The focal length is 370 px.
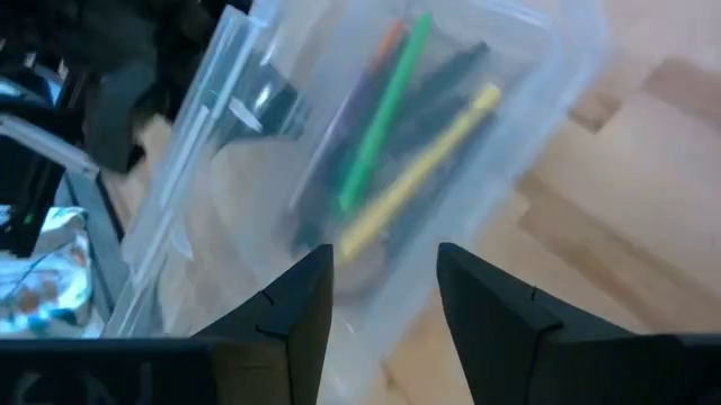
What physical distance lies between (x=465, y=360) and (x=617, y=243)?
122mm

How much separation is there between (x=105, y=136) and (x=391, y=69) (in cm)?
16.9

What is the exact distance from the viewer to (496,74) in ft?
0.67

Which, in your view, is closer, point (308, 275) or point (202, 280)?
point (308, 275)

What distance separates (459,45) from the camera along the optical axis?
8.61 inches

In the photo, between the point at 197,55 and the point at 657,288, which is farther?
the point at 197,55

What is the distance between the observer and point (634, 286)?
160 mm

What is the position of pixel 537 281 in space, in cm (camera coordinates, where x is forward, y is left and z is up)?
(18.2, -8.9, -4.0)

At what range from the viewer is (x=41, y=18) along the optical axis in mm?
194

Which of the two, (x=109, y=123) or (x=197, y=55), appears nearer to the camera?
(x=109, y=123)

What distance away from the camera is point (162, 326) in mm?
372

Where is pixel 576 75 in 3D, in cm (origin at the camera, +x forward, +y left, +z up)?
(18.2, -10.8, 6.3)

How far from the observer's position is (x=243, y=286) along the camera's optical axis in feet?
1.00

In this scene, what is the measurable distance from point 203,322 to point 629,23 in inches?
14.57

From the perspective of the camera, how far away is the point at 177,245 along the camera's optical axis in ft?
1.22

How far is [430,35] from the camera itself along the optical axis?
0.756 feet

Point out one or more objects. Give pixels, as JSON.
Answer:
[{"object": "raised lid", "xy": [194, 146]}]

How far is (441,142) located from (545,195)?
0.07 m
